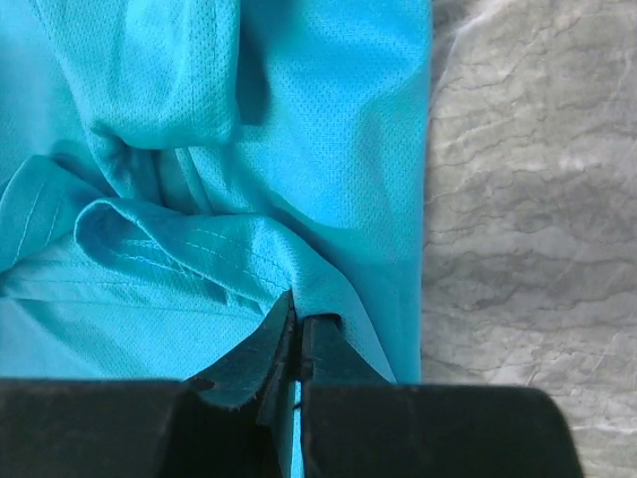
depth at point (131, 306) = 19cm
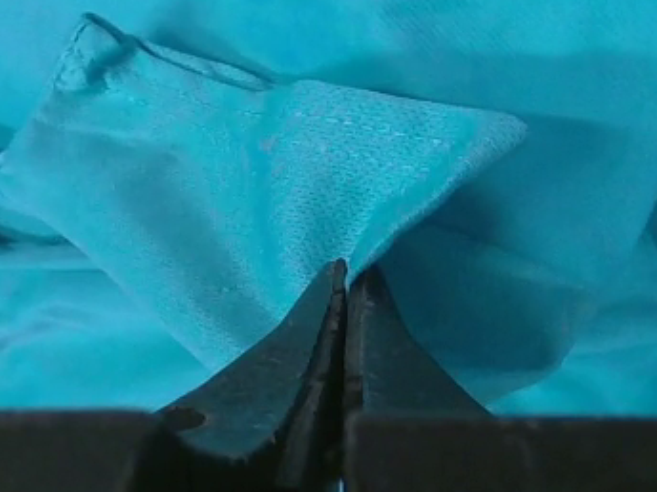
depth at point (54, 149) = 23cm
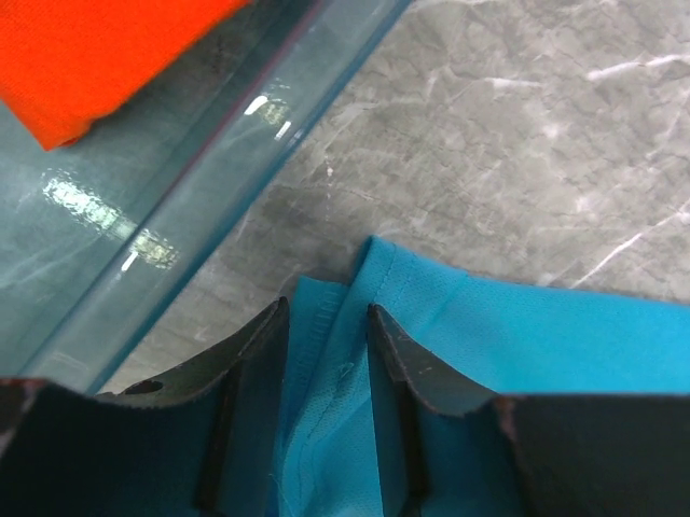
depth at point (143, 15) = 9cm
